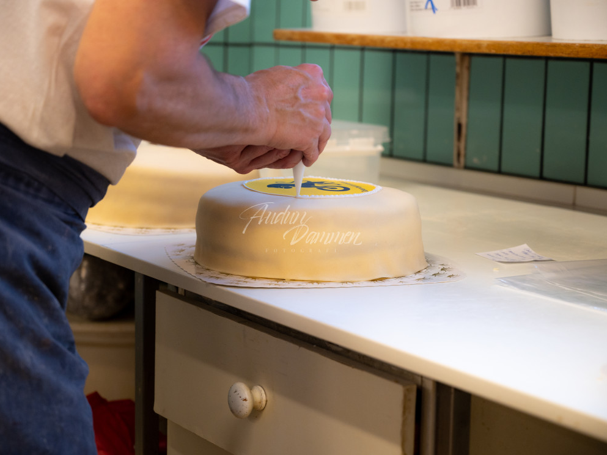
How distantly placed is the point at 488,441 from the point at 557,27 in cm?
78

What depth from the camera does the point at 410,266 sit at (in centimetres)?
102

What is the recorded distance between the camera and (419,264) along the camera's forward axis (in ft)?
3.39

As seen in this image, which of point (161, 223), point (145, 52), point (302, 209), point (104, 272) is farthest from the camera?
point (104, 272)

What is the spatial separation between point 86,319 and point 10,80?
1.04 m

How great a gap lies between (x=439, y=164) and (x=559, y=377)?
1.20 meters

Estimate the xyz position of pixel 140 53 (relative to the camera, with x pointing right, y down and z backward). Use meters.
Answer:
(-0.15, -0.16, -0.63)

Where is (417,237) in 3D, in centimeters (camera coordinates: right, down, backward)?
(17, 1, -103)

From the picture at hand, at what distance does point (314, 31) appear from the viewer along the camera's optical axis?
1.73 meters

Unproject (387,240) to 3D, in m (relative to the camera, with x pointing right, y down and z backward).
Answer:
(0.12, 0.02, -0.98)

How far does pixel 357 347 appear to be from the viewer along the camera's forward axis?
771mm

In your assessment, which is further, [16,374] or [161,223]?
[161,223]

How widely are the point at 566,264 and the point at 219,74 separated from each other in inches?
24.7

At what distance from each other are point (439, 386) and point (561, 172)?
971 millimetres

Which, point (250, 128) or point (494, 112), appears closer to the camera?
point (250, 128)

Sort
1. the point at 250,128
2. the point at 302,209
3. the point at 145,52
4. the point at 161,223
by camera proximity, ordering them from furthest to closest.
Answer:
the point at 161,223
the point at 302,209
the point at 250,128
the point at 145,52

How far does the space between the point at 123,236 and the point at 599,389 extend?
2.83 feet

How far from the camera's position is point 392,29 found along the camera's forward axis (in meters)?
1.61

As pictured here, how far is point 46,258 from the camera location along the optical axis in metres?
0.72

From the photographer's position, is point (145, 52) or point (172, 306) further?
point (172, 306)

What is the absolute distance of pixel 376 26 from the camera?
1.61m

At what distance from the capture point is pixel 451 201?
1579 mm

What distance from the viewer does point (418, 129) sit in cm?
186
